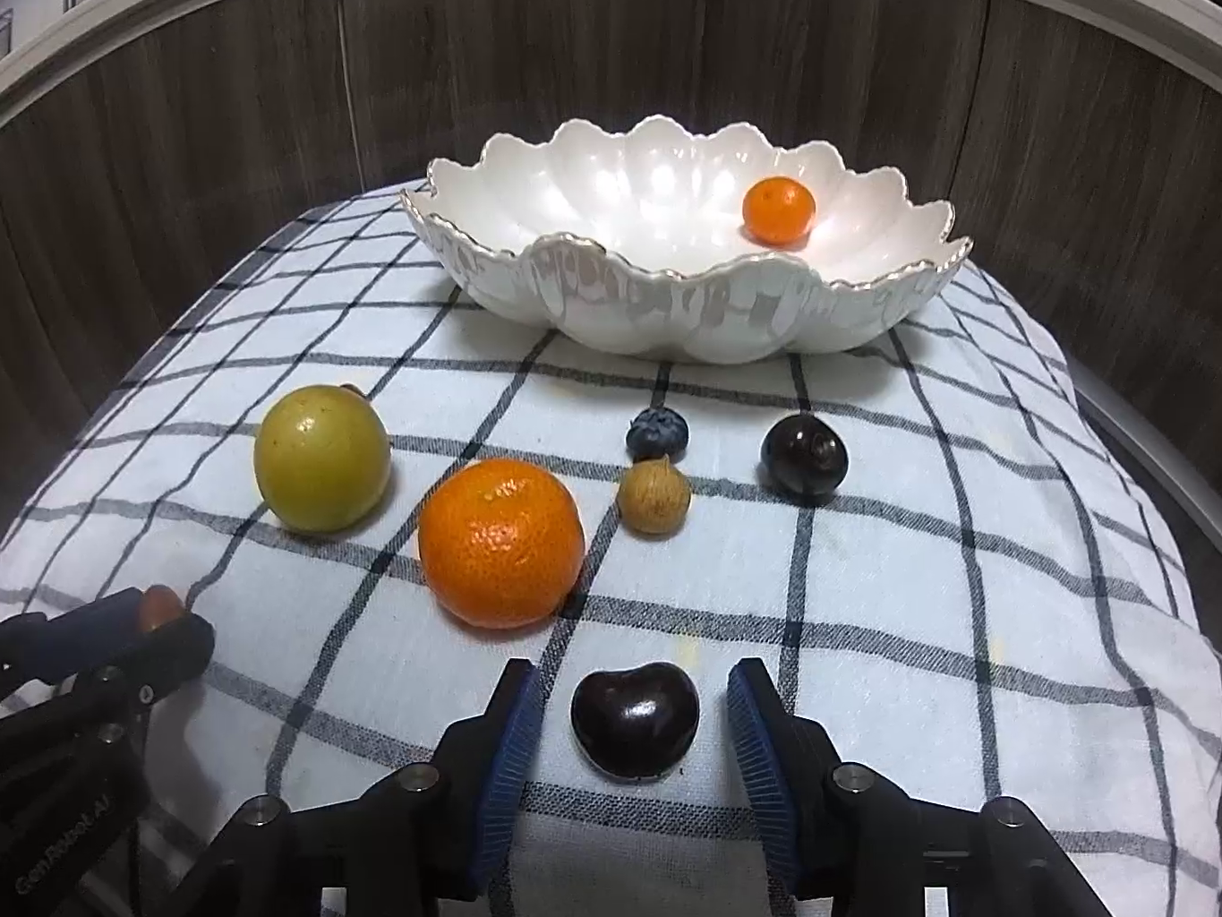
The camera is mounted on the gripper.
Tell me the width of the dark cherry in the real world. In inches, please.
Approx. 1.1 inches.
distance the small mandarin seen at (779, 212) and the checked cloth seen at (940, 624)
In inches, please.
Approx. 10.1 inches.
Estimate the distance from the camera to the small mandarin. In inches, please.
Approx. 11.2 inches.
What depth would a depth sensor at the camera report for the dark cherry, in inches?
Approx. 4.3 inches.
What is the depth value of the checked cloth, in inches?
Approx. 5.8 inches.
